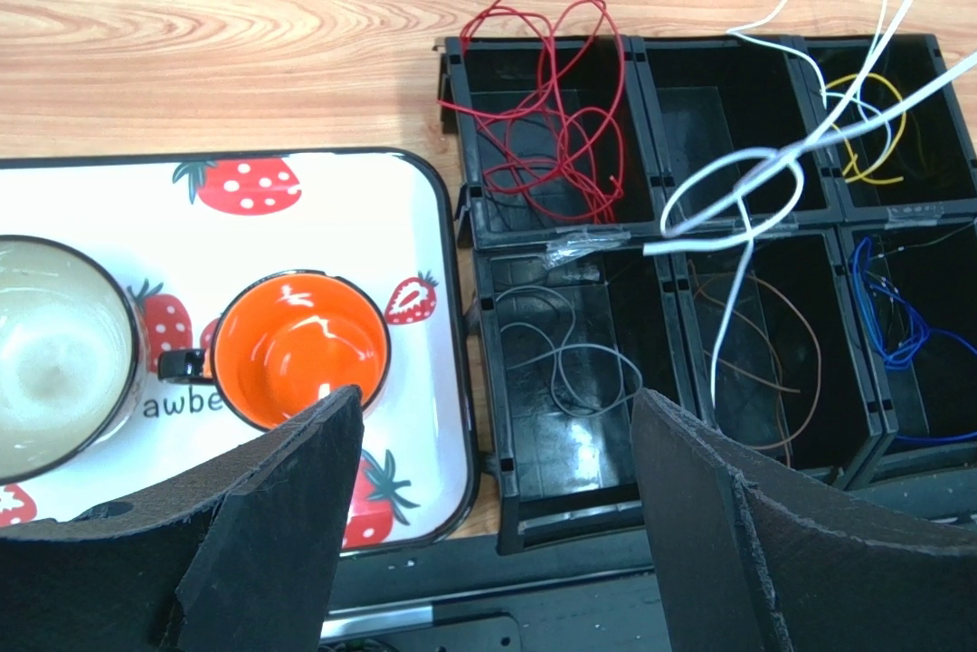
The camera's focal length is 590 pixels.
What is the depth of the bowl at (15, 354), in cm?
30.8
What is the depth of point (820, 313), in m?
0.39
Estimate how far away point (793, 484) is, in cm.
8.7
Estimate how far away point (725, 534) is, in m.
0.09
